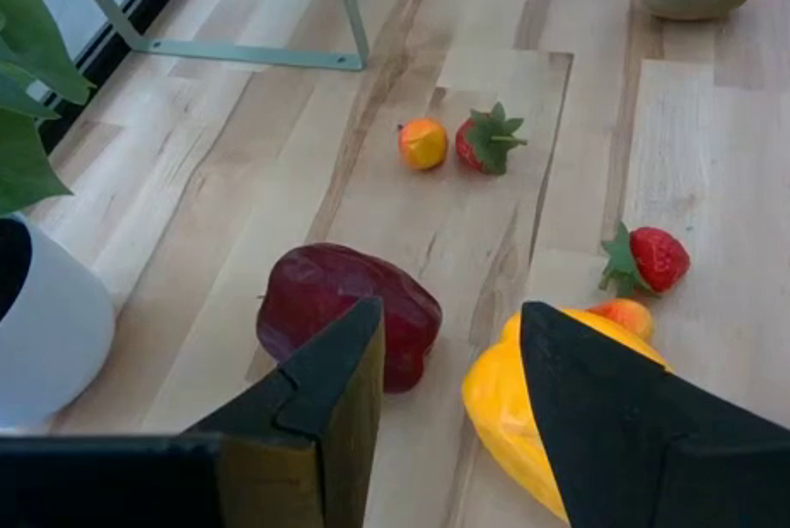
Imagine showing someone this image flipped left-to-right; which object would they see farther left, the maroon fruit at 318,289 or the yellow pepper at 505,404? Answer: the yellow pepper
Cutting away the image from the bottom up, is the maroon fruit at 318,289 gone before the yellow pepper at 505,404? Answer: no
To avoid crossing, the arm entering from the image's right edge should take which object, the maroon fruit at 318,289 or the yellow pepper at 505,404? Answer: the yellow pepper
